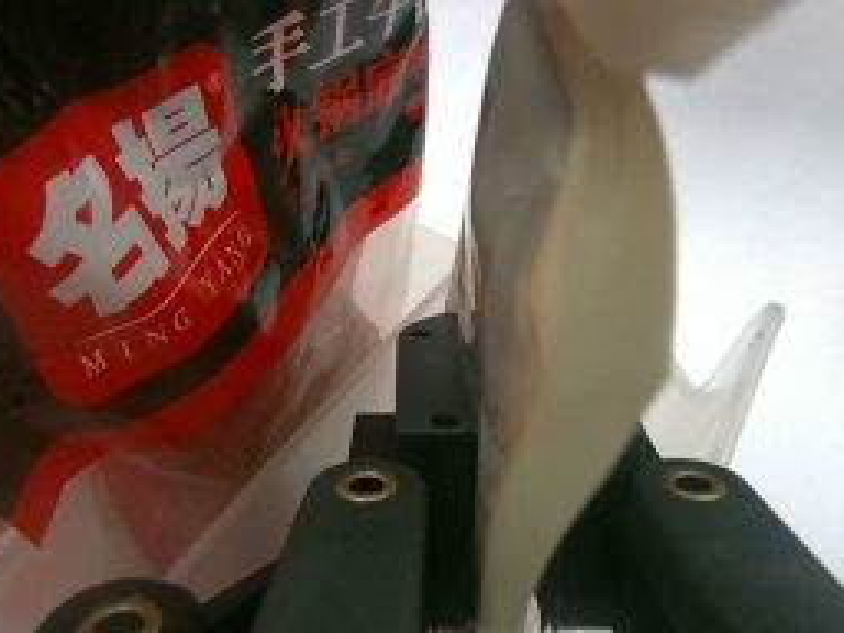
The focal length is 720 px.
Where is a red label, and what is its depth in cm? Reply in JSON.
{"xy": [117, 229], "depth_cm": 8.1}
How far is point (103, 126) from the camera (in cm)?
7.8
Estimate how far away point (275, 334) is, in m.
0.115
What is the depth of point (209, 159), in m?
0.093
